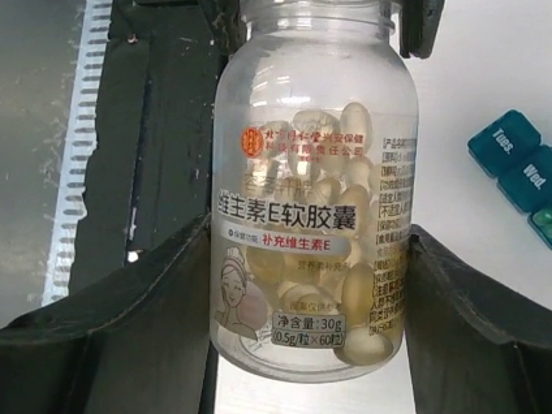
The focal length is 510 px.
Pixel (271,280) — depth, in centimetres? Around 10.9 cm.
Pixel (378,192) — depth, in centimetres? Around 10.6 cm.
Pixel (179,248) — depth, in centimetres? Around 12.2 cm.
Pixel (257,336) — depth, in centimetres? Around 11.4 cm.
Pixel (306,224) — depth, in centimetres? Around 10.4 cm.
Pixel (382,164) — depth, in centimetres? Around 10.5 cm.
